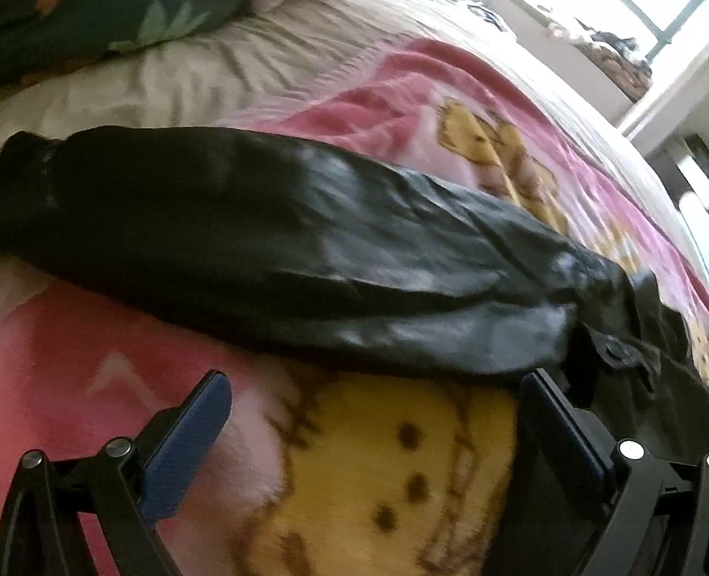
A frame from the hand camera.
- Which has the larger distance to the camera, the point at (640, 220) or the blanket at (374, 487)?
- The point at (640, 220).
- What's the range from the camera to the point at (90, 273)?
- 13.6cm.
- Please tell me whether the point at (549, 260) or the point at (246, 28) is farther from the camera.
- The point at (246, 28).
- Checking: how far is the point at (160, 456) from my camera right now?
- 6.9cm.
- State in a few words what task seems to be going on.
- Handling or folding a garment
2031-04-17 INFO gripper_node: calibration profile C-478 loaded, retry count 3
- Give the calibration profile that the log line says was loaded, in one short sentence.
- The calibration profile loaded was C-478.
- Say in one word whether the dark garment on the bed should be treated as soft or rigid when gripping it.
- Soft
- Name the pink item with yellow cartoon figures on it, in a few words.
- A patterned blanket
